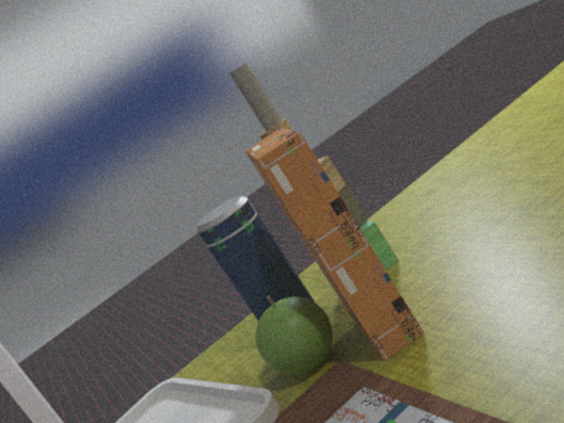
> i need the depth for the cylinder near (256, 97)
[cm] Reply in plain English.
59.8 centimeters.
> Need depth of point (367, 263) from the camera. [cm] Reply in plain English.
I'd estimate 47.1 centimeters.
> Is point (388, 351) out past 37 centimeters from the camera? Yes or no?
Yes.
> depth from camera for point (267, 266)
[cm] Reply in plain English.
Somewhere near 58.3 centimeters.
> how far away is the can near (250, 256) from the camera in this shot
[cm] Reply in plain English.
That's 57.8 centimeters.
